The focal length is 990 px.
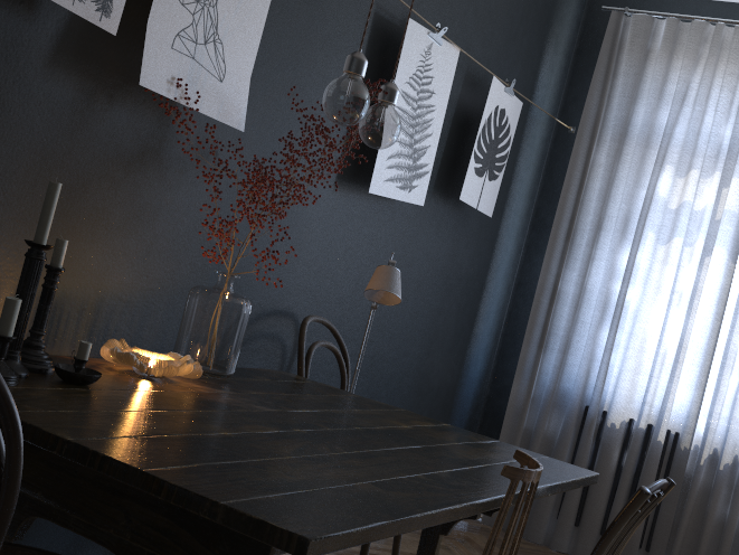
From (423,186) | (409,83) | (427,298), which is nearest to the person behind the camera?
(409,83)

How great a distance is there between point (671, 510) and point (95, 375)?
3.36 m

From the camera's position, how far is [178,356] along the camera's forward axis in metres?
2.61

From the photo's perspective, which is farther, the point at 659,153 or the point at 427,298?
the point at 659,153

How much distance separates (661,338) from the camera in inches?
191

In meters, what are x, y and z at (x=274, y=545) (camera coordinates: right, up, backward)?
(-0.14, -0.39, -1.44)

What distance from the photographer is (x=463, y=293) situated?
4.86m

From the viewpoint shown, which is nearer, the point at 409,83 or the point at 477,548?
the point at 409,83

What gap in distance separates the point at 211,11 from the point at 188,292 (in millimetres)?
849

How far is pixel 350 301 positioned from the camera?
12.8 ft

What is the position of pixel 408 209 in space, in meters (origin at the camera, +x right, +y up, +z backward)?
(0.17, 0.28, -4.16)

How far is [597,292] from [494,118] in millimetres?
1165

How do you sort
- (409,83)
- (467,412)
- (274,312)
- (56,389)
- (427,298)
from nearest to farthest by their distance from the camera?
(56,389) → (274,312) → (409,83) → (427,298) → (467,412)

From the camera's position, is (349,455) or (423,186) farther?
(423,186)

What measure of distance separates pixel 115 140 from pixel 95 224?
9.0 inches

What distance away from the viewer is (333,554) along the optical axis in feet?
13.0

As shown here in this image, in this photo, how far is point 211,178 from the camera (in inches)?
110

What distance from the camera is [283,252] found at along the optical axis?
3.44 m

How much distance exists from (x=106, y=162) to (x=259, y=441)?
99 centimetres

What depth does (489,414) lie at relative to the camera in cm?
540

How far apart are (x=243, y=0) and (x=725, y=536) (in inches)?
131

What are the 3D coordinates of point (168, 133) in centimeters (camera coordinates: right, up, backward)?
(-57, 40, -281)

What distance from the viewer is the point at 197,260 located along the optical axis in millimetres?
3049
